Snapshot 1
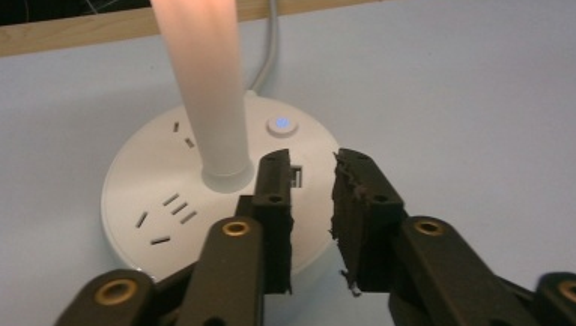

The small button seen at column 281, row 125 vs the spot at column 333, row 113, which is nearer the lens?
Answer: Closer: the small button seen at column 281, row 125
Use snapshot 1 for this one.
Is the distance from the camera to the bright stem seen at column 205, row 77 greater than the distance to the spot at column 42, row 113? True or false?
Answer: False.
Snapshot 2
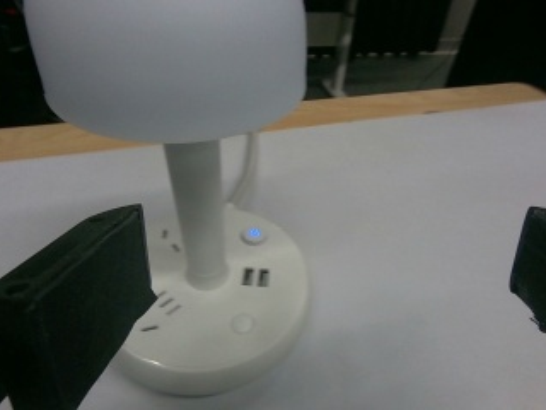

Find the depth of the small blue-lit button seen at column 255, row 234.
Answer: The camera is 236 mm from the small blue-lit button seen at column 255, row 234.
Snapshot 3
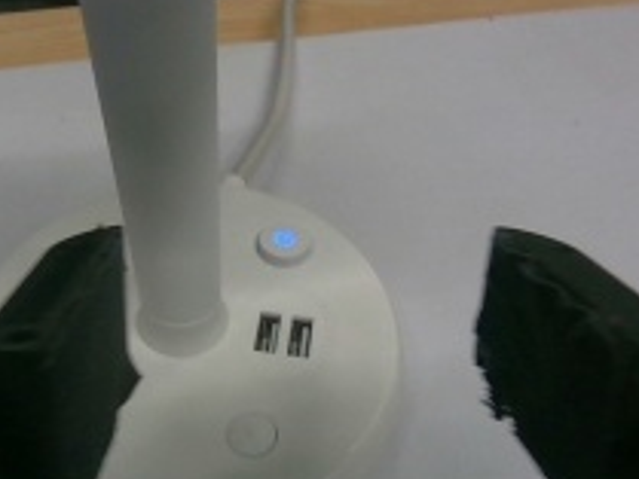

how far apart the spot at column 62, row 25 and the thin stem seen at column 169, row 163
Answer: approx 291 mm
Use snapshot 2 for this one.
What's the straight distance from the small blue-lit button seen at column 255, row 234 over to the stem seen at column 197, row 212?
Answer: Straight line: 71 mm.
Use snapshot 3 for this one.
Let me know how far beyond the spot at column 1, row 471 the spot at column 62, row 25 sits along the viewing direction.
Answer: Just about 295 mm.
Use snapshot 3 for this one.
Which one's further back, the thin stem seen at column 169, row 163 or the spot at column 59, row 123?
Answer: It would be the spot at column 59, row 123.
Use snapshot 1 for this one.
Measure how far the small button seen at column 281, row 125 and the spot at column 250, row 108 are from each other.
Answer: approx 23 mm
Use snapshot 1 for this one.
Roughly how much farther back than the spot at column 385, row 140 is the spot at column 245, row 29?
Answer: Looks like 79 mm.
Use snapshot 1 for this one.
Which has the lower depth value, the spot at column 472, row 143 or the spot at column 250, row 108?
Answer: The spot at column 250, row 108 is nearer.
